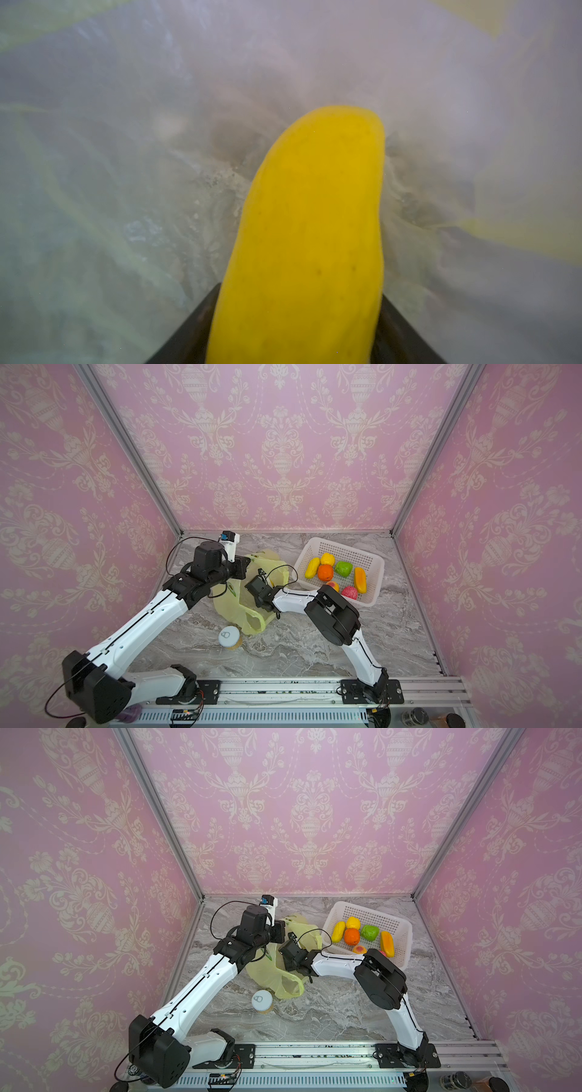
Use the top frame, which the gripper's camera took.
[request] Can you tell me whether pixel [140, 306] or pixel [111, 71] is closer to the camera?
[reply] pixel [140, 306]
[request] Camera-to-pixel [393, 76] range? Round it.
[reply] roughly 13cm
[request] How far away from the viewer does pixel [203, 317] sit? Round it.
[reply] roughly 7cm
[request] Depth estimate for pixel [417, 270], please. Round it.
[reply] roughly 10cm
[request] Need depth of pixel [492, 38] from the camera. Round it.
[reply] roughly 13cm
[request] Quick one: depth of pixel [514, 142]? Round it.
[reply] roughly 12cm
[request] Work out how far pixel [417, 270] is from pixel [111, 71]. Round it.
[reply] roughly 21cm
[request] Roughly how far is pixel [140, 306] from pixel [393, 76] in the actual scene? Round it.
[reply] roughly 18cm
